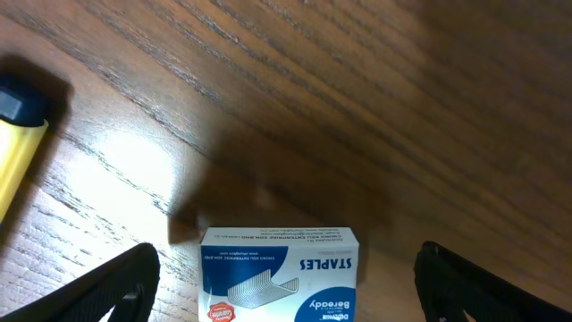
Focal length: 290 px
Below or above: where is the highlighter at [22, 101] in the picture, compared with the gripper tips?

In the picture, the highlighter at [22, 101] is above the gripper tips.

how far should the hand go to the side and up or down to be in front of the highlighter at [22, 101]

That's 73 millimeters left and 52 millimeters up.

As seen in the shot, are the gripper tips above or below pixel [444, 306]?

The gripper tips appear above pixel [444, 306] in the shot.

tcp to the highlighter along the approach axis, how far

Around 8 millimeters forward.

